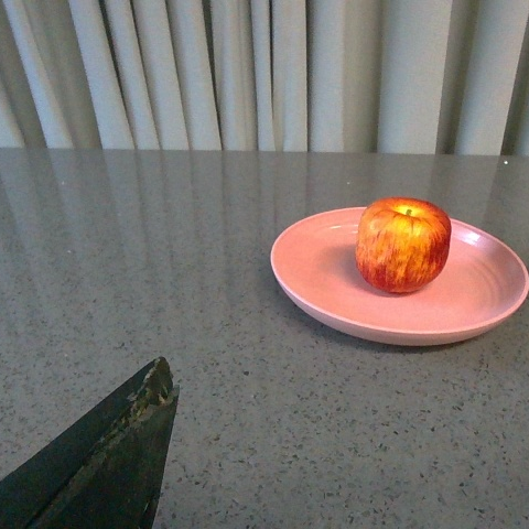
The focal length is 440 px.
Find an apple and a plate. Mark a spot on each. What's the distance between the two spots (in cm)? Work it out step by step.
Apple: at (403, 244), depth: about 29.7 cm
Plate: at (475, 303), depth: about 32.4 cm
Offset across the image: about 7.3 cm
Depth offset = 32.4 - 29.7 = 2.7 cm
Distance = sqrt(offset across the image^2 + depth offset^2) = sqrt(7.3^2 + 2.7^2) = 7.8 cm
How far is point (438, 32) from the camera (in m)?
0.62
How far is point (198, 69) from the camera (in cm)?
64.8
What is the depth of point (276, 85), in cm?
65.9
